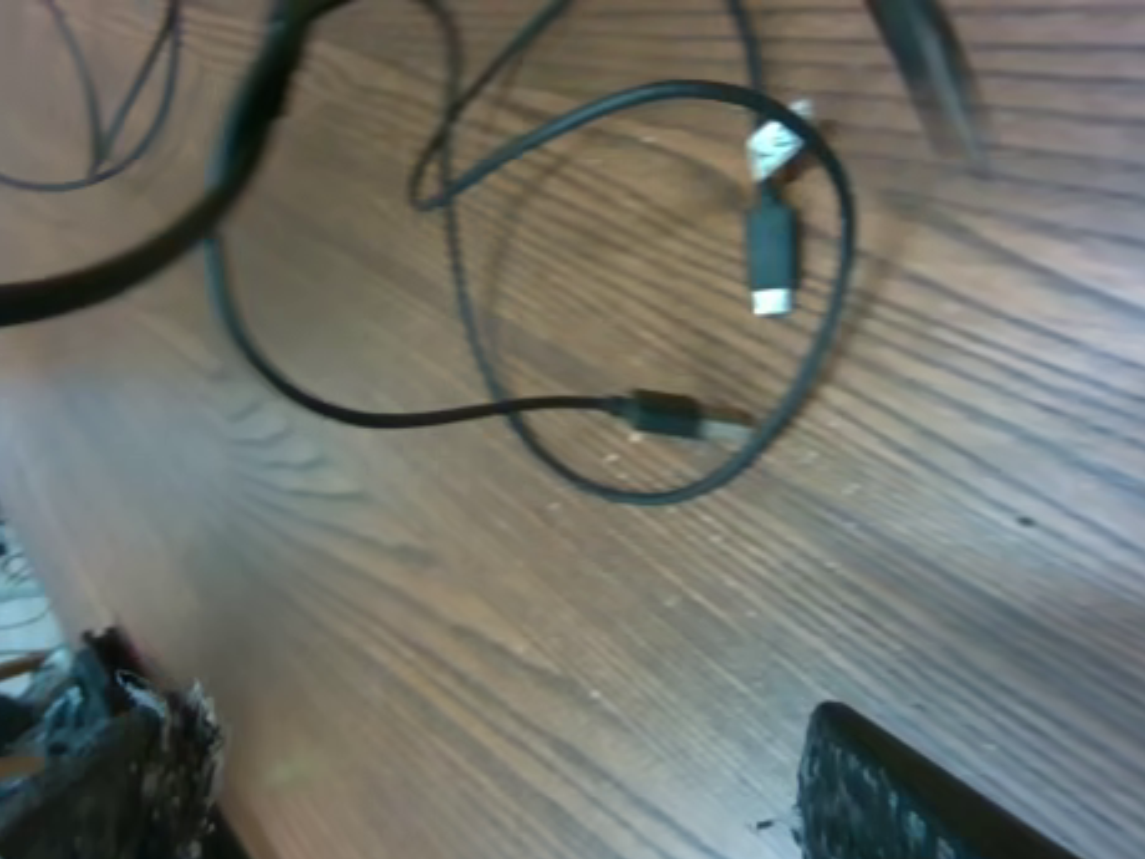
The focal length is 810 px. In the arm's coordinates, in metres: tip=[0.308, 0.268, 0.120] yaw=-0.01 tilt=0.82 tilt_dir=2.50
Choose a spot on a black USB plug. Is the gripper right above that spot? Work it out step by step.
Black USB plug: at (767, 222)
Going straight down, the gripper lands at: (874, 600)
Gap right in the picture ≈ -0.024 m
Gap up in the picture ≈ 0.095 m
Picture right, in the arm's axes = (cos(yaw), sin(yaw)) = (cos(-0.01), sin(-0.01)) = (1.000, -0.010)
Picture up, in the arm's axes = (-sin(yaw), cos(yaw)) = (0.010, 1.000)
Move = gap right × picture right + gap up × picture up = -0.024 × (1.000, -0.010) + 0.095 × (0.010, 1.000) = (-0.023, 0.095) m
Target = tip + move = (0.308, 0.268) + (-0.023, 0.095) = (0.285, 0.363) m
Distance to move = √((-0.023)² + 0.095²) = 0.098 m
Lined up (within 0.02 m)? 0.098 ≥ 0.02, so no
